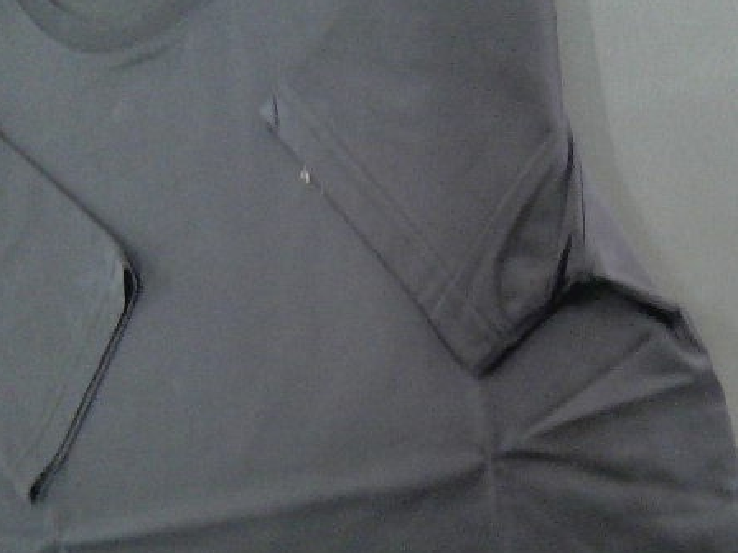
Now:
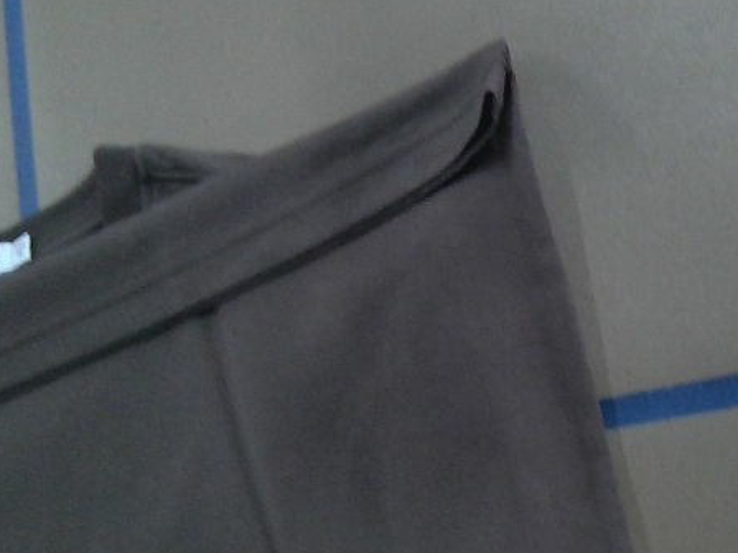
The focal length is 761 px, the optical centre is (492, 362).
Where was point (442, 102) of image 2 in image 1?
out of view
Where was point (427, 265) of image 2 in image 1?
out of view
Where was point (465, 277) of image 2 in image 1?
out of view
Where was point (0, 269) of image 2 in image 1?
out of view
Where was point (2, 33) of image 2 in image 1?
out of view
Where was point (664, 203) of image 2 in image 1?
out of view
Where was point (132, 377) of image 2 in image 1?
out of view
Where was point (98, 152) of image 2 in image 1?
out of view
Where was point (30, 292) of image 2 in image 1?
out of view
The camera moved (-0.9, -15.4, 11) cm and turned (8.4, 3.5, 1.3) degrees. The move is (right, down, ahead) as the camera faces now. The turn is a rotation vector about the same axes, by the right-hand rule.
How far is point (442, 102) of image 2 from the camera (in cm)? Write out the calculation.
In image 1: out of view, so can't triangulate
Depth by eye ≈ 25.3 cm
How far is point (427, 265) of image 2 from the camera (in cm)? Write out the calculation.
In image 1: out of view, so can't triangulate
Depth by eye ≈ 25.0 cm
